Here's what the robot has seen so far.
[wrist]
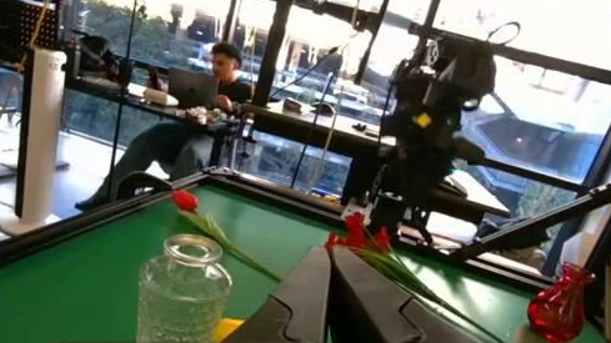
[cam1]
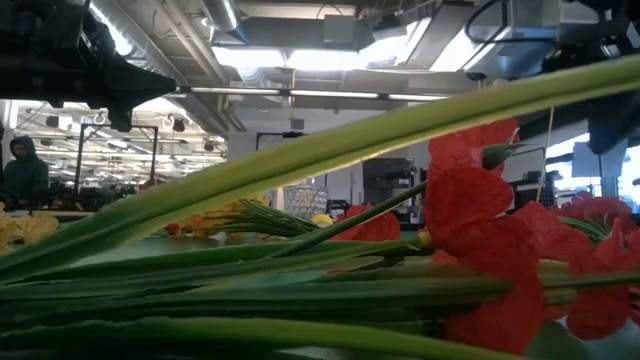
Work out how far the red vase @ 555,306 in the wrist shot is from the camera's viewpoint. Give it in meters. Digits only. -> 0.58
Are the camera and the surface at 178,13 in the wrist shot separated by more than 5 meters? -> nope
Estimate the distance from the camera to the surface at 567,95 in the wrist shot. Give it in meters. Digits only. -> 3.16
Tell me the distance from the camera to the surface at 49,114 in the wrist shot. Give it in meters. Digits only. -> 2.06
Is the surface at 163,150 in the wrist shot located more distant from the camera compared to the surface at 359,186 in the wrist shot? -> yep
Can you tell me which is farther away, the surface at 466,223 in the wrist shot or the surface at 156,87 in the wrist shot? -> surface at 156,87 in the wrist shot
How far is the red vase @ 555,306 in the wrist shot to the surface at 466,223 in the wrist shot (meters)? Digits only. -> 0.55
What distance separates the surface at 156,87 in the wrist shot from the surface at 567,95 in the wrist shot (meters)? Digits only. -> 3.01
